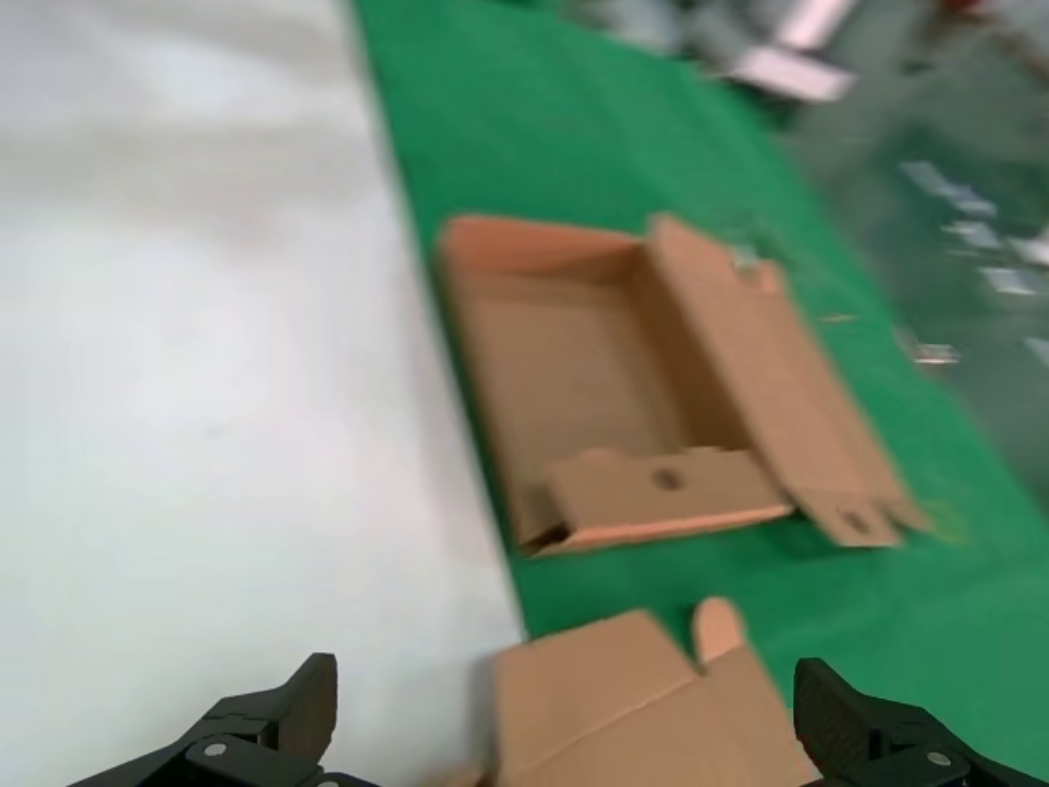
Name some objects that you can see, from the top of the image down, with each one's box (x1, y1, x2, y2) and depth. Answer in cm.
1. open cardboard box: [441, 216, 924, 554], 50.3 cm
2. open cardboard box: [495, 598, 818, 787], 32.4 cm

